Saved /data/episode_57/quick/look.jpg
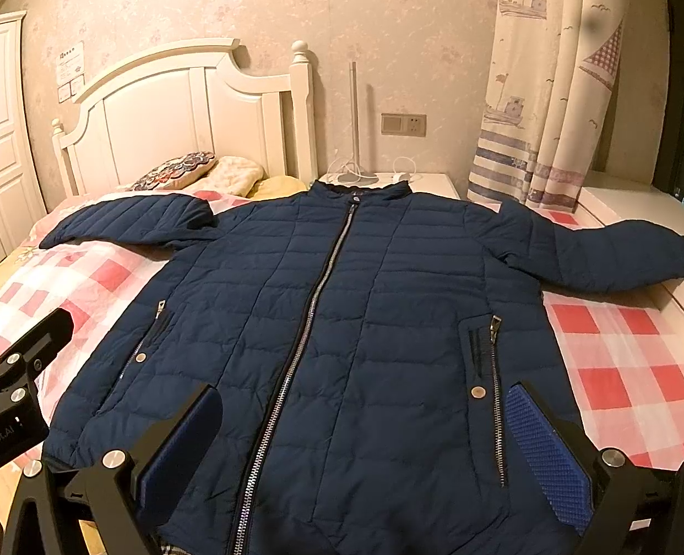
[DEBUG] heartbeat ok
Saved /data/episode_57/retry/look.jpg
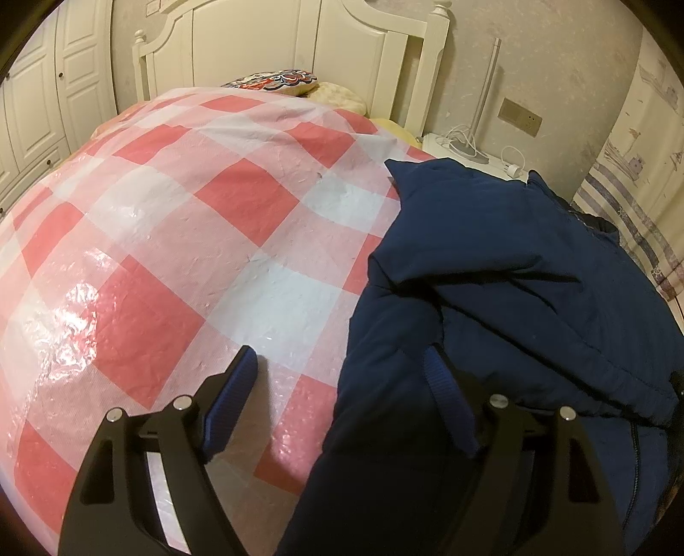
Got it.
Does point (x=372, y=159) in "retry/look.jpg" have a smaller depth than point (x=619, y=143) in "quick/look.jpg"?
Yes
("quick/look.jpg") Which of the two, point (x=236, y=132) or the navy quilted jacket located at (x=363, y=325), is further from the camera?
Point (x=236, y=132)
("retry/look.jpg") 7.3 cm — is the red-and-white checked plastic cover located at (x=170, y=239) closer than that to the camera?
No
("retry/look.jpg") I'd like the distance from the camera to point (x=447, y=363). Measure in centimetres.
10 cm
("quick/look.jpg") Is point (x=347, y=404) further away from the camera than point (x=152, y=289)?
No
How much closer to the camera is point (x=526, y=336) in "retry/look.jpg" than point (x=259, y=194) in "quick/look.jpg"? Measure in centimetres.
109 cm
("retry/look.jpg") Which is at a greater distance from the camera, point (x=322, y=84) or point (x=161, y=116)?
Point (x=322, y=84)
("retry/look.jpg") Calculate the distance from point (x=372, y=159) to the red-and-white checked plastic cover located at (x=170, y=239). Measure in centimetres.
21 cm
